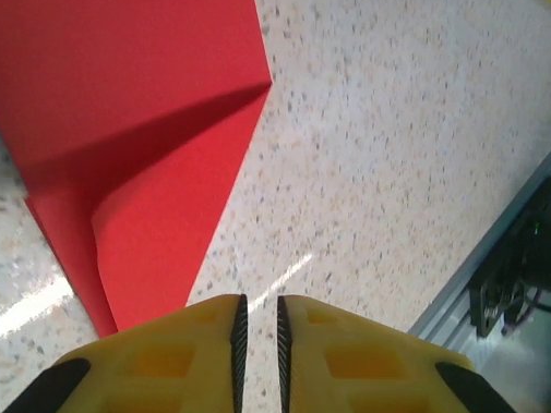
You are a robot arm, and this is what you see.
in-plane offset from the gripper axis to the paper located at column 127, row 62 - 4.4 centimeters left, 3.9 centimeters up.
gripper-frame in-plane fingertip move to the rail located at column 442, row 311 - 14.2 centimeters right, 18.4 centimeters down.
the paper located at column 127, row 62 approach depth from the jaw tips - 6.6 centimeters.
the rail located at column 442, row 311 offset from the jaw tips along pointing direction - 17.7 centimeters.
